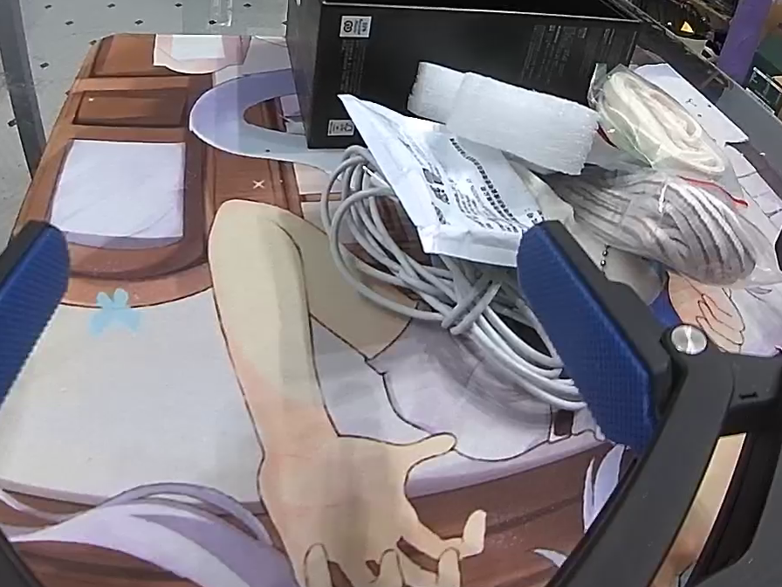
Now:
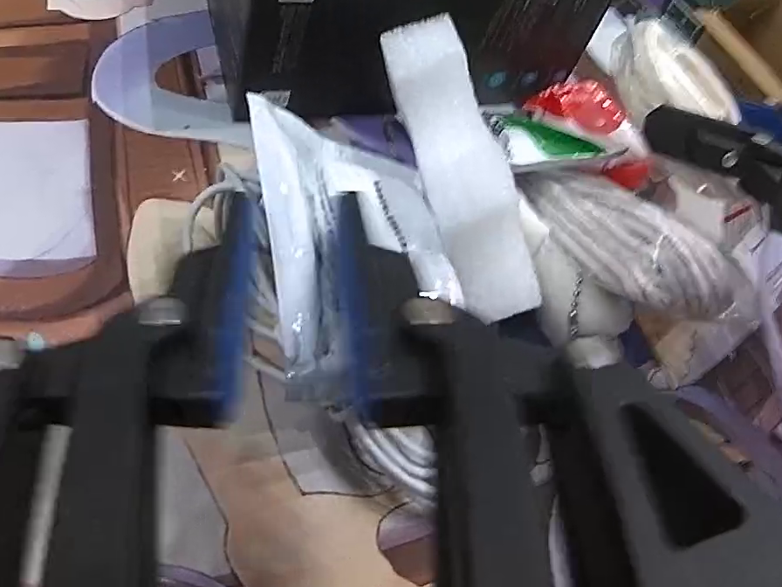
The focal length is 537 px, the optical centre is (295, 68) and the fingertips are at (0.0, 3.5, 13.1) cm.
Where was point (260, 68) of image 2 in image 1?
[327, 93]
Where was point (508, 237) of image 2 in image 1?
[531, 207]
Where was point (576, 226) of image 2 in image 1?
[597, 204]
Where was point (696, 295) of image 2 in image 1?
[712, 246]
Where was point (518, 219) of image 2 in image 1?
[546, 200]
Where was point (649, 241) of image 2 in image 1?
[654, 193]
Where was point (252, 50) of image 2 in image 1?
[321, 80]
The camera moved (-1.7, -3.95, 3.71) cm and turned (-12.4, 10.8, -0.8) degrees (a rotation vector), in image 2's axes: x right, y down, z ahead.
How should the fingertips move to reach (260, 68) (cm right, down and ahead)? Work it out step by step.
In image 1: (327, 93)
Lens distortion: small
With the camera's turn undone = (327, 93) rotated by (12.4, -10.8, 0.8) degrees = (225, -25)
Shift in y = -25 - 68 = -93 px
Pixels from centre = -25 - 68 = -93 px
Depth = (focal length · move down - pixels from centre · move ahead) / shift = (537 · (-3.95) - (-93) · 3.71) / (-93) = (-2121.15 - (-345.03)) / (-93) = -1776.12 / (-93) = 19.1 cm
Right of the camera = (x - centre x) · depth / focal length = (260 - 295) · 19.1 / 537 = -1.2 cm
Down from the camera = (y - centre y) · depth / focal length = (68 - 68) · 19.1 / 537 = 0.0 cm
Offset = (right, down, depth) - fingertips = (-1.2, 0.0, 19.1) - (0.0, 3.5, 13.1) = (-1.2, -3.5, 6.0) cm
Would closing now pinch that exact spot? no
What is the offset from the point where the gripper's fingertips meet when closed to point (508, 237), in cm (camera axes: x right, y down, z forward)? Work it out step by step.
In image 1: (531, 207)
Lens distortion: large, but it mostly cancels out here
With the camera's turn undone = (531, 207) rotated by (12.4, -10.8, 0.8) degrees = (412, 85)
Shift in y = 85 - 237 = -152 px
Pixels from centre = 85 - 68 = 17 px
Depth = (focal length · move down - pixels from centre · move ahead) / shift = (537 · (-3.95) - 17 · 3.71) / (-152) = (-2121.15 - 63.07) / (-152) = -2184.22 / (-152) = 14.4 cm
Right of the camera ≈ 6.2 cm
Down from the camera ≈ 4.9 cm
Offset = (right, down, depth) - fingertips = (6.2, 4.9, 14.4) - (0.0, 3.5, 13.1) = (6.2, 1.4, 1.3) cm
Would closing now pinch that exact spot? no
